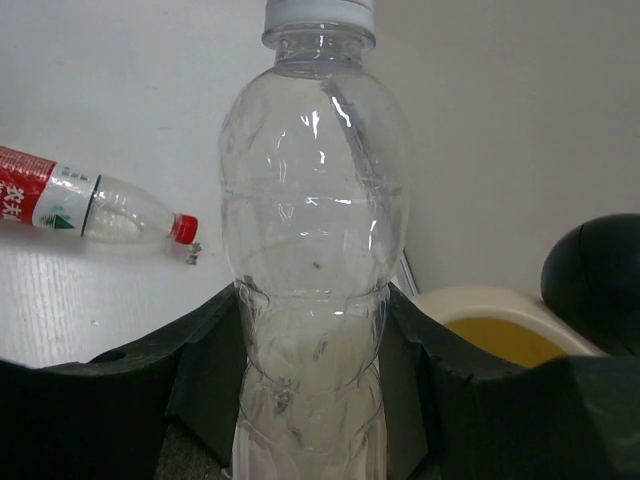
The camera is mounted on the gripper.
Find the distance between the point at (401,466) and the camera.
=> About 0.090 m.
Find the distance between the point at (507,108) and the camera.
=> About 0.515 m.
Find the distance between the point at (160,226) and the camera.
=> About 0.409 m.
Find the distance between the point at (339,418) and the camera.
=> About 0.145 m.
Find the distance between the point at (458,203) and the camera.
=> About 0.579 m.
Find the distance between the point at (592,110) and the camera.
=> About 0.437 m.
